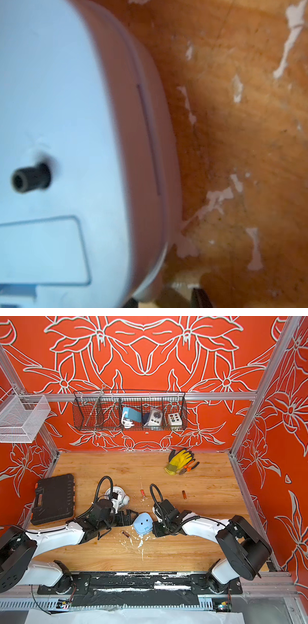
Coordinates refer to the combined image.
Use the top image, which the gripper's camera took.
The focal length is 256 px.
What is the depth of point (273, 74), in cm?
8.0
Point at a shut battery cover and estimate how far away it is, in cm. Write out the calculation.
Location: (17, 249)
Opposite edges: (11, 224), (18, 284)
Apparent span = sqrt((18 - 11)**2 + (284 - 224)**2) = 60 px
Actual span ~ 1.8 cm
Depth = focal length * actual span / apparent span = 256 * 1.8 / 60 = 7.7 cm
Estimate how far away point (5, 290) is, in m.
0.083
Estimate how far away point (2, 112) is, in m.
0.071
